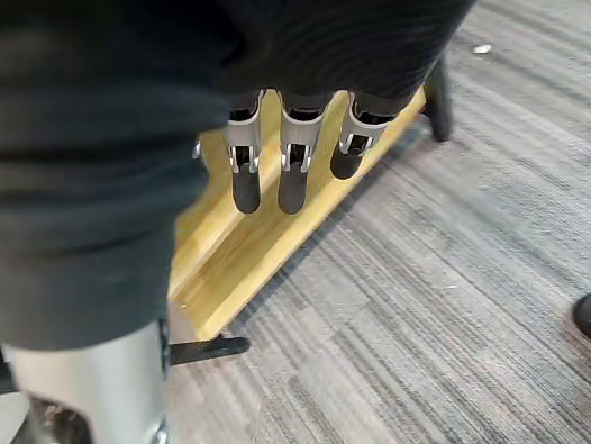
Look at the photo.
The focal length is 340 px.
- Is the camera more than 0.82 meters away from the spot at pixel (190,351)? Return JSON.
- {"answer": false}
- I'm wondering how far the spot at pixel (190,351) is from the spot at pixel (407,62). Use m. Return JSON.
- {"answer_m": 0.545}
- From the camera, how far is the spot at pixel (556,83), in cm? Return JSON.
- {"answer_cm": 52.6}
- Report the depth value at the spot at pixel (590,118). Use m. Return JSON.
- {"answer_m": 0.499}
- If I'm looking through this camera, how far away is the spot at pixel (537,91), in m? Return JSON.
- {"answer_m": 0.535}
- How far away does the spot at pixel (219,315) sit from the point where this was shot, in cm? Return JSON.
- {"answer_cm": 57.4}
